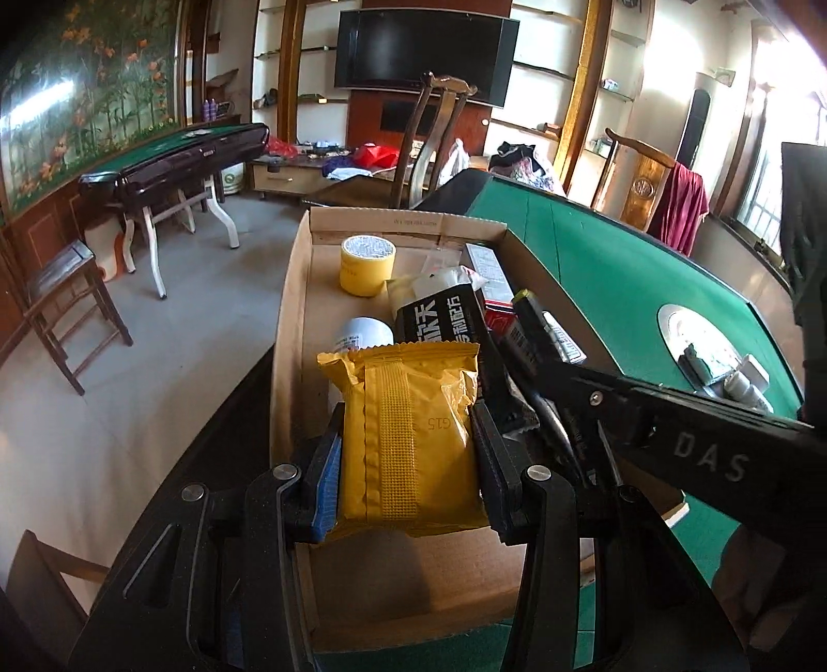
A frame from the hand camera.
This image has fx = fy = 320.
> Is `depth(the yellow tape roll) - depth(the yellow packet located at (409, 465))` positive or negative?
Positive.
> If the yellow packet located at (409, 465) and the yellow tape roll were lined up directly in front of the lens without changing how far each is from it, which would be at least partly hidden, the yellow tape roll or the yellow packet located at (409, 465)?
The yellow tape roll.
